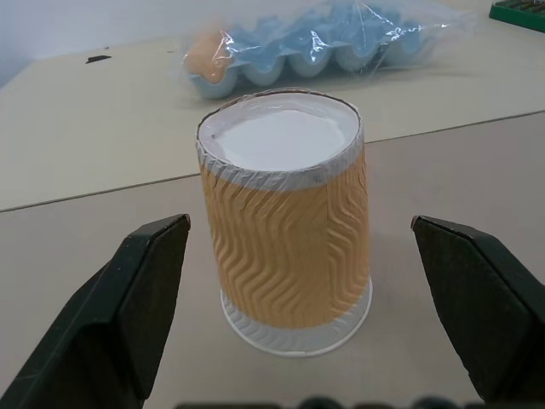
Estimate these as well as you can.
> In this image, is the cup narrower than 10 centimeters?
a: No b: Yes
b
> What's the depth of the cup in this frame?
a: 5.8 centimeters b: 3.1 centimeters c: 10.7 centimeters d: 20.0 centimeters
c
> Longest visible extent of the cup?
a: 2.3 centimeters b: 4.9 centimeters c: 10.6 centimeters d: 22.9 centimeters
c
